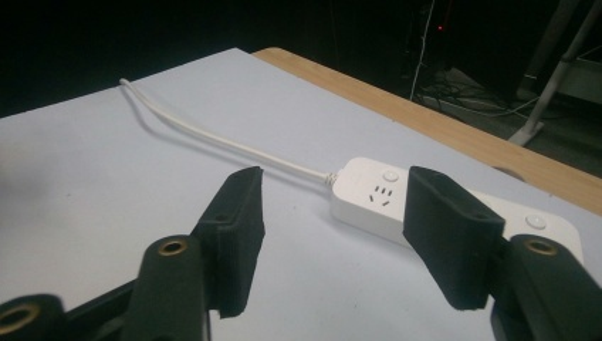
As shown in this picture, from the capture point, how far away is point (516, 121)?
5.303 feet

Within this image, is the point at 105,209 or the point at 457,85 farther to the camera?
the point at 457,85

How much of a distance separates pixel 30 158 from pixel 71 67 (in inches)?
13.80

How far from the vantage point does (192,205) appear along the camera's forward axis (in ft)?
1.049

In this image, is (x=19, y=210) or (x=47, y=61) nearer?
(x=19, y=210)

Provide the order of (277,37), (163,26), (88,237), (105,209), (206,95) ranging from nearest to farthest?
1. (88,237)
2. (105,209)
3. (206,95)
4. (163,26)
5. (277,37)

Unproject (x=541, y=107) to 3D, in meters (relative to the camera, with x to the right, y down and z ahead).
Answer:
(1.095, -0.286, 1.392)

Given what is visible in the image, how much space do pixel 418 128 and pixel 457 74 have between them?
73.74 inches

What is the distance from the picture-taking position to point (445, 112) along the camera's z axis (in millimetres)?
1683

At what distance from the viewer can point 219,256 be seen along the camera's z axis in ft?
0.232

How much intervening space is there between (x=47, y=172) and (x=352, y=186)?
0.355m

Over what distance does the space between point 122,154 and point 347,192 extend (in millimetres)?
287

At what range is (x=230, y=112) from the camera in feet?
1.499

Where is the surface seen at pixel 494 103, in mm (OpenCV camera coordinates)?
(1107, -383, 1748)

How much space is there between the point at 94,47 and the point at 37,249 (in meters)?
0.547

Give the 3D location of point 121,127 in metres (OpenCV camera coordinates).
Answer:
(-0.254, -0.061, 0.434)

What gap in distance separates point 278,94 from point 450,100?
5.255 feet

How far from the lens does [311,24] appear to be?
1.307 metres

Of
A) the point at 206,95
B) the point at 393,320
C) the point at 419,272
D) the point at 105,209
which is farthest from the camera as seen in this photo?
the point at 206,95

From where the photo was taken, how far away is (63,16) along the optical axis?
60.7cm

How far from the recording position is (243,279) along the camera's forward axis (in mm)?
76

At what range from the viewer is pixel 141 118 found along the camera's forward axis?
0.449 meters

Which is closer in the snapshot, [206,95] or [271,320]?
[271,320]
